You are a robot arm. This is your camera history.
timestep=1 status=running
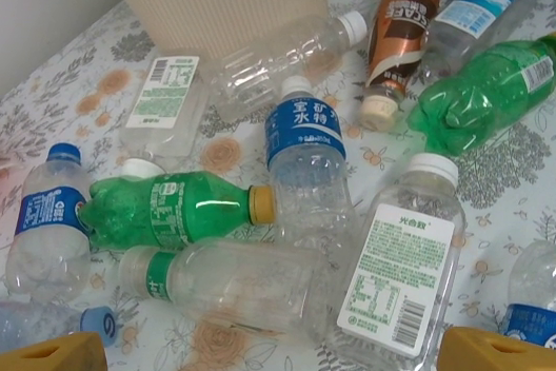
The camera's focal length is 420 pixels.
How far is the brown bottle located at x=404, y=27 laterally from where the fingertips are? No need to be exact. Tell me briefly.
Looks like 12 cm to the right.
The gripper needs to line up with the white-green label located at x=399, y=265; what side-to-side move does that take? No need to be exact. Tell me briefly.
9 cm to the right, roughly.
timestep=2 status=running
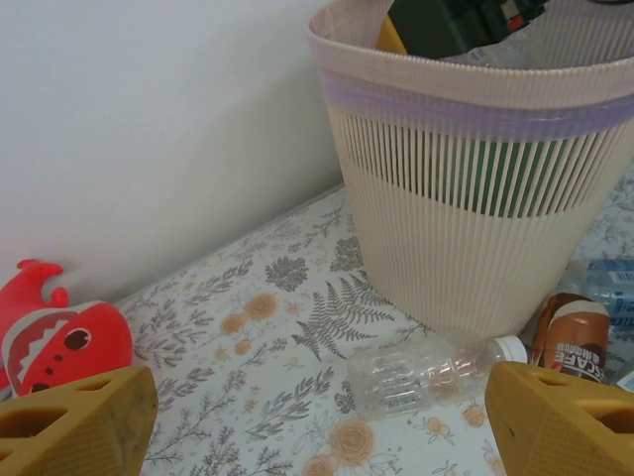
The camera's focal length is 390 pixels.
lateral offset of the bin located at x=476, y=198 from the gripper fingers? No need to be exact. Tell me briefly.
Roughly 11 cm to the right.
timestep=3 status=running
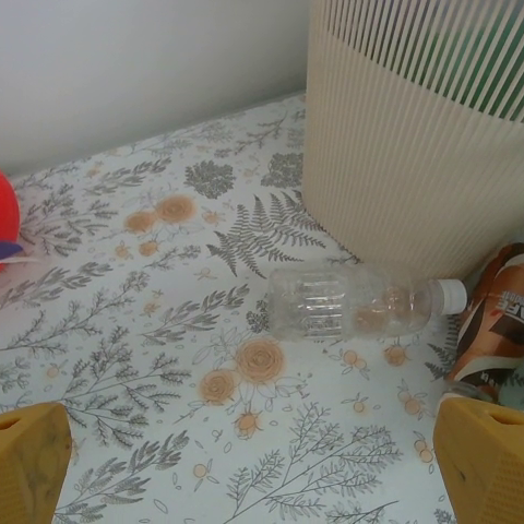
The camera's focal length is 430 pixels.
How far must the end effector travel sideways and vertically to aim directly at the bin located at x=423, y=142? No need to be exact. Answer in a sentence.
It needs 12 cm to the right and 2 cm up.
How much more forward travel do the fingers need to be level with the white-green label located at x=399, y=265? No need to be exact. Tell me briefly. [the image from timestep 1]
About 16 cm along the axis.
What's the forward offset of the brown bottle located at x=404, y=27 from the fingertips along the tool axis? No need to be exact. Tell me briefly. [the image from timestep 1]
32 cm forward.
